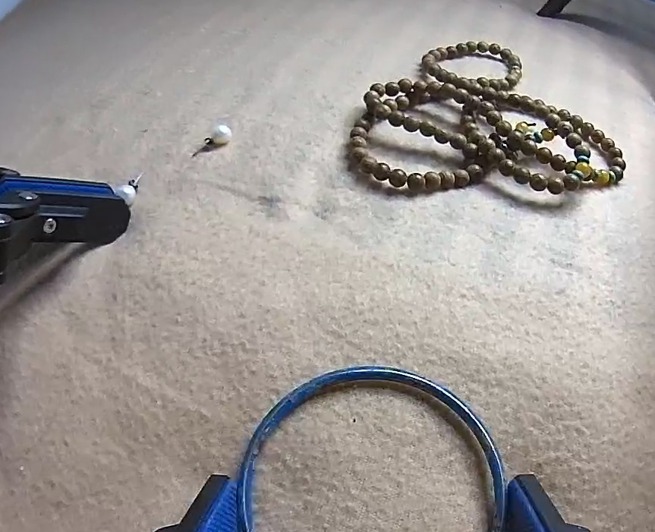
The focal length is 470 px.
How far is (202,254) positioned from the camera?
158mm

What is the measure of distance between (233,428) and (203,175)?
104mm

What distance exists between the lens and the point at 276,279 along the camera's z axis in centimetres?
14.9

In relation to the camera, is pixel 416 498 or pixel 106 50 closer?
pixel 416 498

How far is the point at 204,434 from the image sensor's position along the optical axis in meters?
0.121

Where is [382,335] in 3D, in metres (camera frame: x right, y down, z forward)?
(0.016, 0.020, 0.134)

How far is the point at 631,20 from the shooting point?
0.287 metres

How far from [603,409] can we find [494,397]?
1.36 inches

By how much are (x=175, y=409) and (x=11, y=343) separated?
0.262ft

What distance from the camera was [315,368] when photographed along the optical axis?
0.130 meters

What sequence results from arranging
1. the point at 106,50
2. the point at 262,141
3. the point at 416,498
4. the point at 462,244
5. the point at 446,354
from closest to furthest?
the point at 416,498
the point at 446,354
the point at 462,244
the point at 262,141
the point at 106,50

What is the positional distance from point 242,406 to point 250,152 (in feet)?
0.350

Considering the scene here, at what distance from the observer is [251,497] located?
0.110 metres

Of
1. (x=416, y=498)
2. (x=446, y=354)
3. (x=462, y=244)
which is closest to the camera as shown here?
(x=416, y=498)

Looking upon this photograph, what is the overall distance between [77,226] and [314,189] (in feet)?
0.287

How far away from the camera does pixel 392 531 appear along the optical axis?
0.102 metres

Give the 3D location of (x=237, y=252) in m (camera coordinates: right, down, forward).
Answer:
(-0.030, -0.005, 0.157)

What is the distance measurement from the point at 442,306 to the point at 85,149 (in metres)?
0.185

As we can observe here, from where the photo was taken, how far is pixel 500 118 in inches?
6.84

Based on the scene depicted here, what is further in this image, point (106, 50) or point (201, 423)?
point (106, 50)

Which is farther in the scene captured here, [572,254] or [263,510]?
[572,254]

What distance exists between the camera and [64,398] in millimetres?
130

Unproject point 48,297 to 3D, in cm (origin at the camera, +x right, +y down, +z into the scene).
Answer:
(-10.6, 0.7, 15.5)
